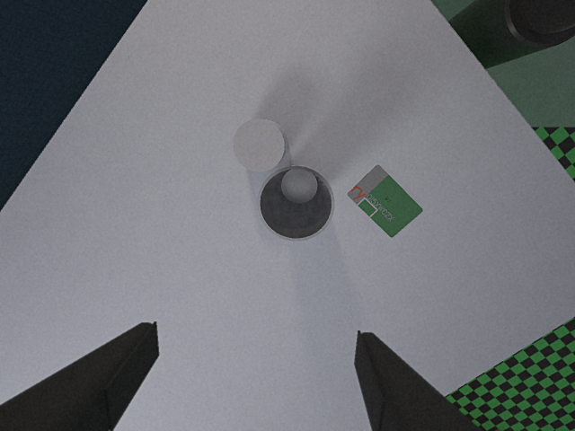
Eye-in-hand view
lateral gap from the fingertips to the cup (mm) ... right 17
distance from camera to the cup (mm) ... 389
the card lateral position vs fingertips (mm) ... right 131
horizontal and vertical fingertip correction for the point at x=316, y=389 (mm) ... right 52; down 318
gripper-frame up/down to the cylinder (mm) ... up 63
the point at x=233, y=153 alignment move from the gripper axis (mm) ... left 64; up 51
required lateral move for the point at x=473, y=266 ... right
